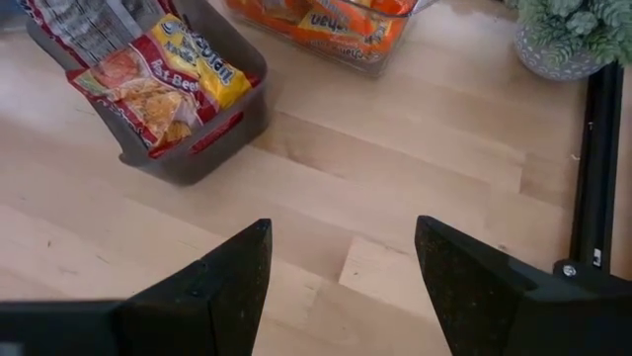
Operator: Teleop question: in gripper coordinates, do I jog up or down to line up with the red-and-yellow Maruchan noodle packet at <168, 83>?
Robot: Up
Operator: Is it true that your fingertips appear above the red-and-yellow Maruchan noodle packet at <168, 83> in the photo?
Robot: No
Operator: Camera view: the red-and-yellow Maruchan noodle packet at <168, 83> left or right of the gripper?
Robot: Left
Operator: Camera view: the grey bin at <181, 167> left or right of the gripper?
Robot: Left
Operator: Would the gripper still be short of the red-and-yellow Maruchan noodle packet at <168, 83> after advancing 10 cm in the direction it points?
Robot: Yes
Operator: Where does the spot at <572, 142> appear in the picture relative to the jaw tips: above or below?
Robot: Above
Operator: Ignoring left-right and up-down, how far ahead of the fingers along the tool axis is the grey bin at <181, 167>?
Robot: 0.169 m
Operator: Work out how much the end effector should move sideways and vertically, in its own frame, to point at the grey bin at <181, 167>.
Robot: 0.130 m left, 0.036 m down
